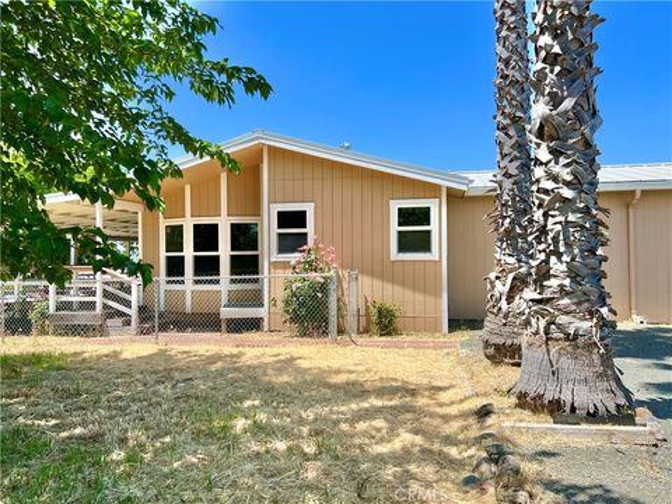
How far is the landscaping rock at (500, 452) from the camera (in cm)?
284.0
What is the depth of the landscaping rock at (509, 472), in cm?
253.3
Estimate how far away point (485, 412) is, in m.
3.711
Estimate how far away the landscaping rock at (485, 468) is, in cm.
265.6
